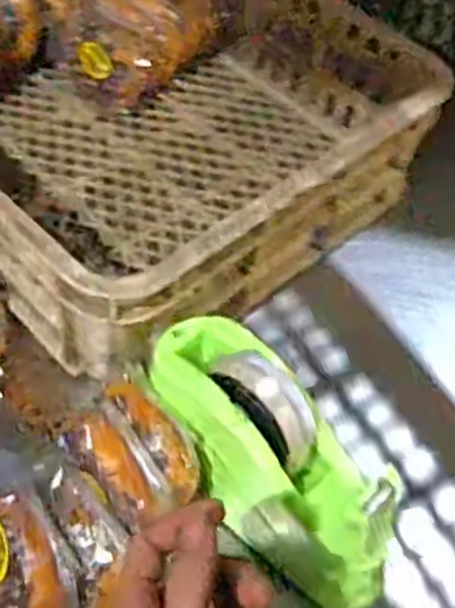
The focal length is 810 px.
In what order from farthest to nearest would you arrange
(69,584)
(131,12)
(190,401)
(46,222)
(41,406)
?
(131,12), (46,222), (41,406), (190,401), (69,584)

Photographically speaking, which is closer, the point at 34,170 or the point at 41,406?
the point at 41,406

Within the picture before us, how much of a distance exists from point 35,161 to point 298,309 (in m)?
0.303

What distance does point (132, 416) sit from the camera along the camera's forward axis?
21.40 inches

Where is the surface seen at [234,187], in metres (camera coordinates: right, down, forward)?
(0.006, -0.116, 0.792)

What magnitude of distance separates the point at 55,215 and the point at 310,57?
318mm

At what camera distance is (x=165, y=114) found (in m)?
0.850

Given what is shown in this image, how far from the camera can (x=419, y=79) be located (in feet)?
2.490

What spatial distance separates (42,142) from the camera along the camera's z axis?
0.809m

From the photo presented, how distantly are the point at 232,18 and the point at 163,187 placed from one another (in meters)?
0.249

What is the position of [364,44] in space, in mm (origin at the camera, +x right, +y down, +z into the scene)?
(133, -253, 779)

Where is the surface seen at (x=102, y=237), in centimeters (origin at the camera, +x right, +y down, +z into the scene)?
(-11.5, -6.1, 72.9)

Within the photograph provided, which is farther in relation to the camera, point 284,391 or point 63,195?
point 63,195

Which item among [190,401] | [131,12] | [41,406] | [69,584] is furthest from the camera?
[131,12]

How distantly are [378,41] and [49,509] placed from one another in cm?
52.6

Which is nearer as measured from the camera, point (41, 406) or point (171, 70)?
point (41, 406)

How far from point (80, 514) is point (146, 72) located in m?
0.474

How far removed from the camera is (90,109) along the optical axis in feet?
2.763

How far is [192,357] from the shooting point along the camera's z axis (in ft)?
1.804

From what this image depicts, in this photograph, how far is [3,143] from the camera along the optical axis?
0.799 metres

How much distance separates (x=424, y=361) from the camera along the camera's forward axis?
712mm

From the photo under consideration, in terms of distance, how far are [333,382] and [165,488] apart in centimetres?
20.6

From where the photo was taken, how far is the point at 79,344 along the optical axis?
2.068 feet
